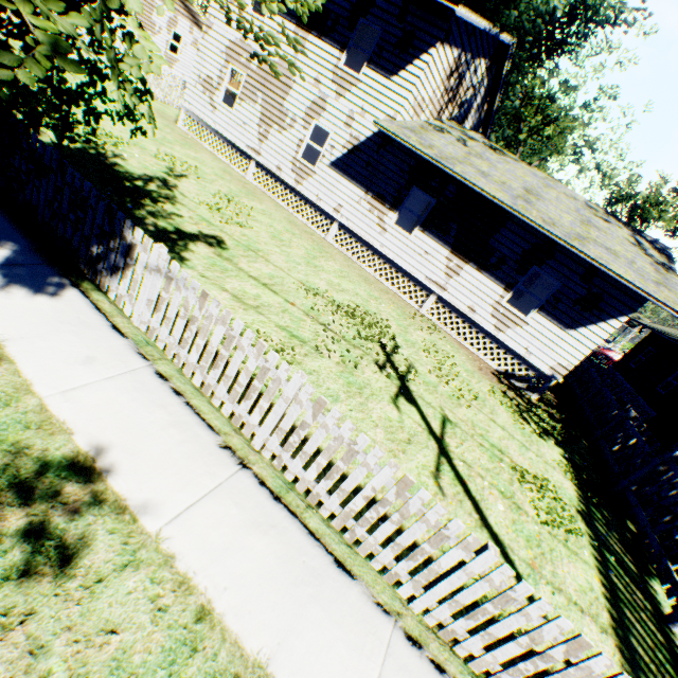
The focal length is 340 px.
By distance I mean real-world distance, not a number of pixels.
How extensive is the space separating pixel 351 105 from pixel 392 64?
6.13 ft

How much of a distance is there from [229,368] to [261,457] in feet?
3.80

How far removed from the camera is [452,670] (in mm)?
3332

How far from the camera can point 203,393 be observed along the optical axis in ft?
14.9

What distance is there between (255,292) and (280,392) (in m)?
3.00

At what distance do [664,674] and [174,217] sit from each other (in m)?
12.3

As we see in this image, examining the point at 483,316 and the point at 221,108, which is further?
the point at 221,108

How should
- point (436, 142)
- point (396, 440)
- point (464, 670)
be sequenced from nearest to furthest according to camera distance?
1. point (464, 670)
2. point (396, 440)
3. point (436, 142)

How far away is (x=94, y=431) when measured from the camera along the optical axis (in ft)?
11.0

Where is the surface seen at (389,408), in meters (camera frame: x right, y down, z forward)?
(0.99, 1.37, 6.67)

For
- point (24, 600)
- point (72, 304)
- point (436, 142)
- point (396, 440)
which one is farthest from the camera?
point (436, 142)

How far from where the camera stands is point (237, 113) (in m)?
15.0

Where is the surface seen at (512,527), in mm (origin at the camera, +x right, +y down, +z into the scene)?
(2946, 3198, 5766)

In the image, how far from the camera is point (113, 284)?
191 inches

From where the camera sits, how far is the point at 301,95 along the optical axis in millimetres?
13547

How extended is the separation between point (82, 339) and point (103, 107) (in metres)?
13.4

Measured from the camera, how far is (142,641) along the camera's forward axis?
2.39 metres

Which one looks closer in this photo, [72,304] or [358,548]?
[358,548]

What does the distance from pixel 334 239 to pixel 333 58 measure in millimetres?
6520

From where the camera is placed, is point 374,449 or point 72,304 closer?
point 374,449

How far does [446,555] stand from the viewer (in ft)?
11.0

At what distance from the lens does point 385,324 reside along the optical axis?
10219 millimetres

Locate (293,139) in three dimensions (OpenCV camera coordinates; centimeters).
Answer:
(-187, -829, 1408)
